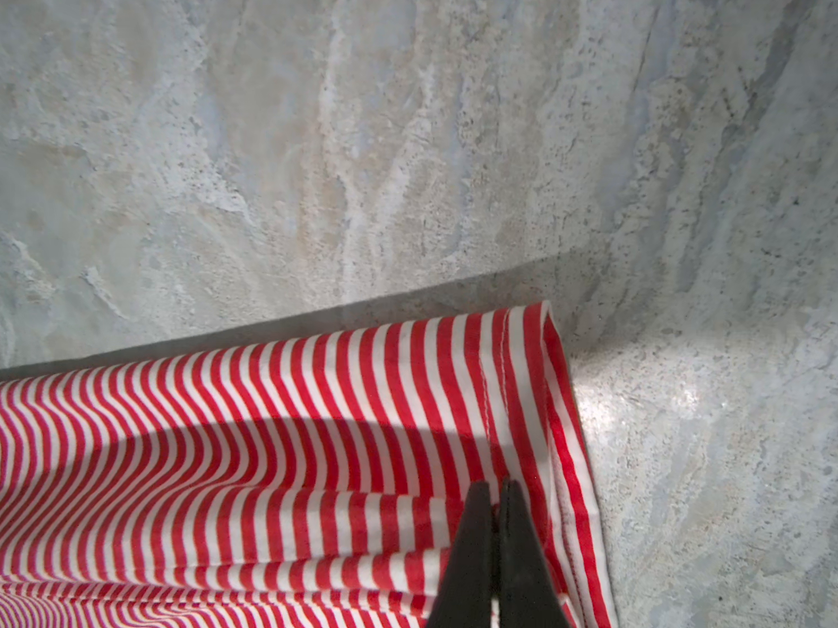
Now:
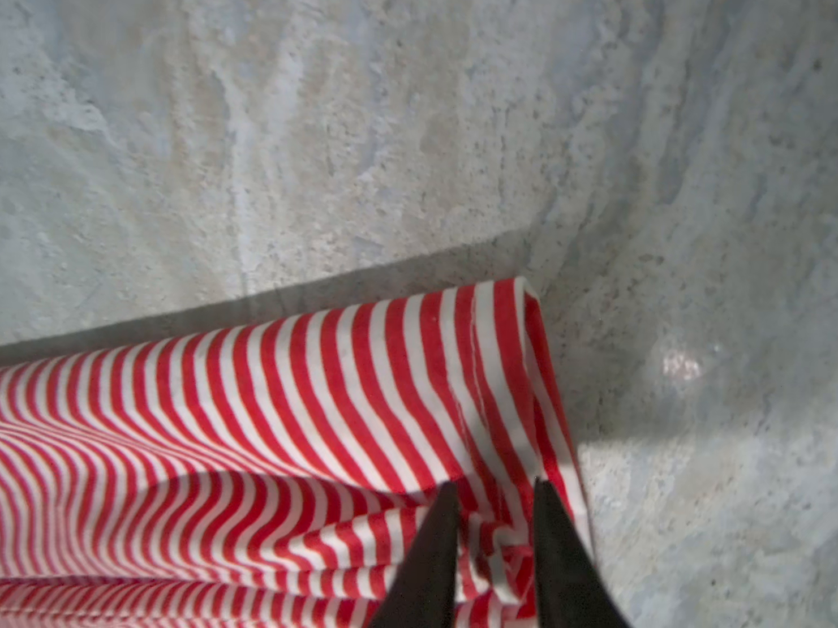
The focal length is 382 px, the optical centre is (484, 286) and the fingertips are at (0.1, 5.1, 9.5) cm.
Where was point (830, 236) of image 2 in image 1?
[809, 322]
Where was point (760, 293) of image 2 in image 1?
[757, 362]
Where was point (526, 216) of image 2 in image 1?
[575, 294]
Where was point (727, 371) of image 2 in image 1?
[731, 421]
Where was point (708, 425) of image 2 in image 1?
[716, 463]
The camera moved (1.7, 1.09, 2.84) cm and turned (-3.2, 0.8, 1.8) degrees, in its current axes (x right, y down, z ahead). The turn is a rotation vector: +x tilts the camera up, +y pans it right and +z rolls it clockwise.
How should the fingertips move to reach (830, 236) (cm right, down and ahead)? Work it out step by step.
In image 1: (809, 322)
Lens distortion: small, but non-square pixels can throw off triangulation
Estimated depth ≈ 8.3 cm
Right of the camera = (x − centre x) × depth / focal length = (830 − 484) × 8.3 / 382 = 7.5 cm
Down from the camera = (y − centre y) × depth / focal length = (236 − 286) × 8.3 / 382 = -1.1 cm
From the fingertips = (right, down, depth) − fingertips = (7.5, -1.1, 8.3) − (0.1, 5.1, 9.5) = (7.4, -6.2, -1.2) cm
Between the fingers? no
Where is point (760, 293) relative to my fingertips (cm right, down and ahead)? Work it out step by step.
In image 1: (757, 362)
Lens distortion: small, but non-square pixels can throw off triangulation
Estimated depth ≈ 8.9 cm
Right of the camera = (x − centre x) × depth / focal length = (760 − 484) × 8.9 / 382 = 6.4 cm
Down from the camera = (y − centre y) × depth / focal length = (293 − 286) × 8.9 / 382 = 0.2 cm
From the fingertips = (right, down, depth) − fingertips = (6.4, 0.2, 8.9) − (0.1, 5.1, 9.5) = (6.3, -4.9, -0.6) cm
Between the fingers? no
